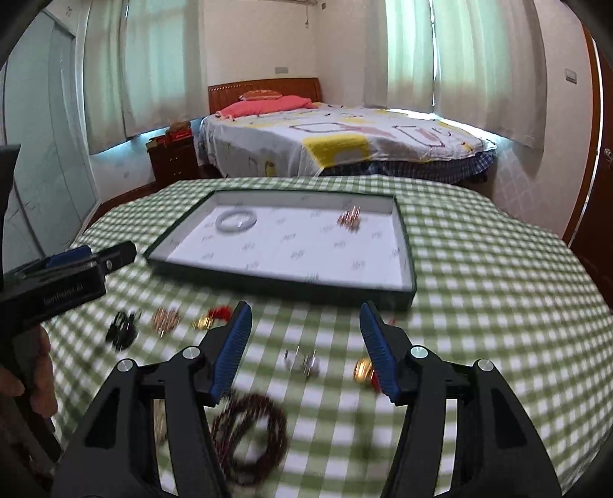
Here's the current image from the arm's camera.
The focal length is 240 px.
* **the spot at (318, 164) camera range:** 59.7 cm
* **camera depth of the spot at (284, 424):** 13.7 cm
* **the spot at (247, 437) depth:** 13.2 cm
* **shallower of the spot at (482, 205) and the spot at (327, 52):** the spot at (482, 205)
